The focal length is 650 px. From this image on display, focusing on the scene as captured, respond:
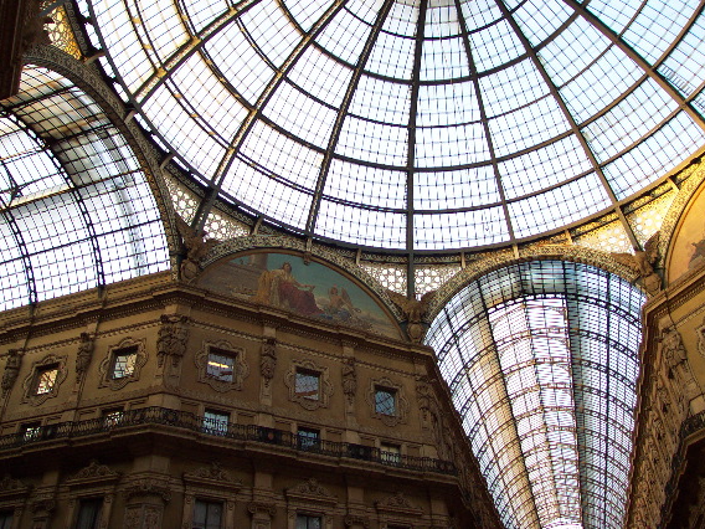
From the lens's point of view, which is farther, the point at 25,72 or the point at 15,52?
the point at 25,72

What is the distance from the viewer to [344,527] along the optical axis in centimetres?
2616

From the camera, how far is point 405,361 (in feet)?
109

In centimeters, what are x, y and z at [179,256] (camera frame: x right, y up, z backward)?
(-833, 39, -3119)

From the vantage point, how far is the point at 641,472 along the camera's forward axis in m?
51.1

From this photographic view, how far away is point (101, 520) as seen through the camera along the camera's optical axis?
2331 cm

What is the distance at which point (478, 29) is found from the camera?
121ft

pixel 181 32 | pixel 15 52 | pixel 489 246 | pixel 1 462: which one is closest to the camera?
pixel 15 52

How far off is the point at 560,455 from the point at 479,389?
20.0m

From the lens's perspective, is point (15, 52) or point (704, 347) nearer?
point (15, 52)

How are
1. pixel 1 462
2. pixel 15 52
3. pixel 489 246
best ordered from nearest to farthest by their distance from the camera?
pixel 15 52, pixel 1 462, pixel 489 246

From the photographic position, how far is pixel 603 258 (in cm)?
3531

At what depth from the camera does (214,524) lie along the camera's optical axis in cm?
2418

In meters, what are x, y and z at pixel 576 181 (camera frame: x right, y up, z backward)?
(13.06, 4.81, -37.84)

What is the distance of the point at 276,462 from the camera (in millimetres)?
25947

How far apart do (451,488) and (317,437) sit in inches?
251

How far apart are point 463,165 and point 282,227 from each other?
12.1 meters

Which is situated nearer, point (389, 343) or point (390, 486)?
point (390, 486)

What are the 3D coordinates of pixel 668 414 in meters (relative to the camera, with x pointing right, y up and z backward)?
(16.54, -7.83, -34.00)

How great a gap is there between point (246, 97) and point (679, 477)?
27830 mm

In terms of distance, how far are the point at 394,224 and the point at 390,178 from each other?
2.87 m

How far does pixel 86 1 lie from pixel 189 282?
12459 millimetres

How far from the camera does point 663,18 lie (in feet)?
109
